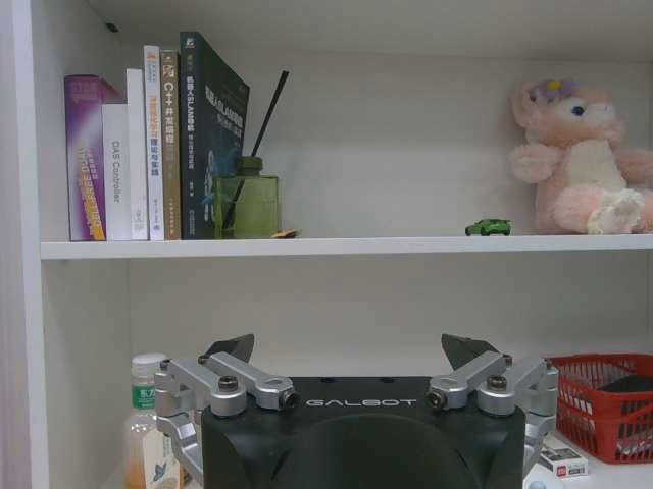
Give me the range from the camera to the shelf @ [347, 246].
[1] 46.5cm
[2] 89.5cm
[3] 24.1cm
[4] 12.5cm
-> 1
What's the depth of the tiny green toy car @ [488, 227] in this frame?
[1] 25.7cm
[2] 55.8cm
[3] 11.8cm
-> 2
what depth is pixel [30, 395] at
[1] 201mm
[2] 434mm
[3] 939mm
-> 2
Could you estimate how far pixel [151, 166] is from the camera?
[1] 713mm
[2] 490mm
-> 2
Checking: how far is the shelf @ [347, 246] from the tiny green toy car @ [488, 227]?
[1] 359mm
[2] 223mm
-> 2
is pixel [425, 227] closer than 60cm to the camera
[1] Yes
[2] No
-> 2
